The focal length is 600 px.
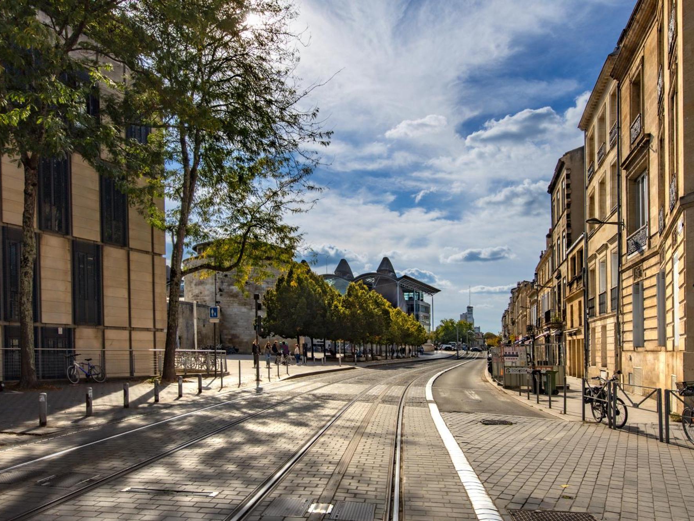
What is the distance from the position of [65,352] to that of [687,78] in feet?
66.9

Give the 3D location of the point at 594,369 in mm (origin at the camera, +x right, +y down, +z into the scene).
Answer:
(12135, 5369, 29474)

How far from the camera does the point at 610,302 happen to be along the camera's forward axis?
83.7 feet

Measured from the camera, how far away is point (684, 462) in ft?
28.1

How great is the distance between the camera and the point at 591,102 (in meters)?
29.0

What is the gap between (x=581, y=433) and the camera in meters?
11.6

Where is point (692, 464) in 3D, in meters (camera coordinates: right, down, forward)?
(4.91, 2.89, 8.51)

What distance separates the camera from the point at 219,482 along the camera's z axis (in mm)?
6841

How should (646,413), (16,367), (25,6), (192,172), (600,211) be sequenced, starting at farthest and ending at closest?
(600,211) → (192,172) → (16,367) → (646,413) → (25,6)

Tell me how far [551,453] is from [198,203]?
18955 mm

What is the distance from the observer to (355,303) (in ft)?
202

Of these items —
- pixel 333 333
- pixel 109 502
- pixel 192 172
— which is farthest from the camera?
pixel 333 333

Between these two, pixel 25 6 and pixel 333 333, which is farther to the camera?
pixel 333 333

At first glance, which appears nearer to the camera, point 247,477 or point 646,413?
point 247,477

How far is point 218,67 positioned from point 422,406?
547 inches

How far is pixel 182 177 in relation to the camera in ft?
79.5

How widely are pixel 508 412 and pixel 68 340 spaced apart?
51.3 feet

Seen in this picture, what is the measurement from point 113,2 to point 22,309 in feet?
27.8

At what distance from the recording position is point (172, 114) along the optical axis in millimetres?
17355

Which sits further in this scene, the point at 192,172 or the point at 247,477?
the point at 192,172

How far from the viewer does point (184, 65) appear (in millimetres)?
16160

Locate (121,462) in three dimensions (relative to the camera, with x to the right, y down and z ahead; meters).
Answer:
(-2.96, 2.65, 7.95)

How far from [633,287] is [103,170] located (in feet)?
57.0
